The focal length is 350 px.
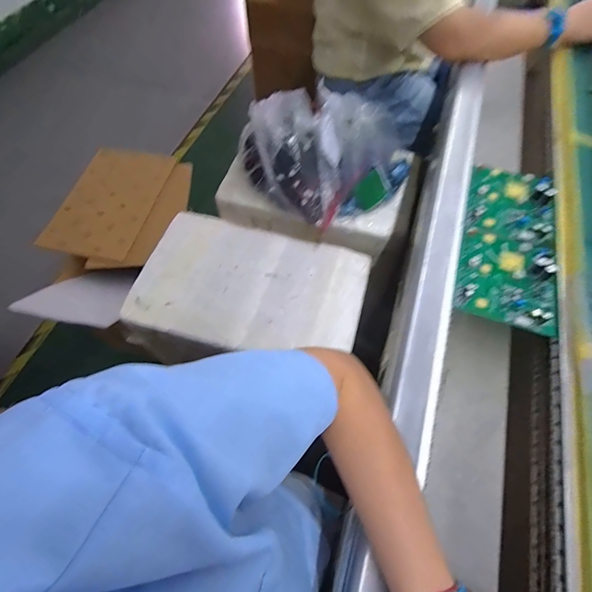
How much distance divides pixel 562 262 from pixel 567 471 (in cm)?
24.9

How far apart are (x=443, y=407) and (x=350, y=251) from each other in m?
0.397

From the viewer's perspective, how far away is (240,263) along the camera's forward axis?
73.7 cm

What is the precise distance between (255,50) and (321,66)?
93.5cm

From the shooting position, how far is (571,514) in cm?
31.4

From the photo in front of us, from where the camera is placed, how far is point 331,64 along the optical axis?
93.0cm

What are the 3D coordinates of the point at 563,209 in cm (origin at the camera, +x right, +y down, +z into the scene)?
(37.2, -12.0, 48.0)

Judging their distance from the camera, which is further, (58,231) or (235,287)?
(58,231)

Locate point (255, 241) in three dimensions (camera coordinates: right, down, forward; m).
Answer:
(-0.090, -0.119, 0.758)

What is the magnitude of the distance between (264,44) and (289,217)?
4.306 feet

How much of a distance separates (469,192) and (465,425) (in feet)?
1.084

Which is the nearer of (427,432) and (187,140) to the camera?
(427,432)

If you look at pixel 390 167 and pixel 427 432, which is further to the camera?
pixel 390 167

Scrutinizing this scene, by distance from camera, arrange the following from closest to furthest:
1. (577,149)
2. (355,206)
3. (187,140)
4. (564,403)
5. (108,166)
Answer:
(564,403), (577,149), (355,206), (108,166), (187,140)

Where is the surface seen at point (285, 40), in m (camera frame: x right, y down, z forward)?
(-0.051, -1.228, 1.666)

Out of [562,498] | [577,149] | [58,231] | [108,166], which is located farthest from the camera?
[108,166]

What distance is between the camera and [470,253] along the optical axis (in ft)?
1.525

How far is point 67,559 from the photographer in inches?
4.58

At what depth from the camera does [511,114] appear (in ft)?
2.890

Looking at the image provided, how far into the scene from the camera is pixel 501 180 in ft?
1.750

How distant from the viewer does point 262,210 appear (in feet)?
2.780

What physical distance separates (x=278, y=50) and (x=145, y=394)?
1977mm

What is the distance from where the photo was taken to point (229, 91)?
6.930 feet
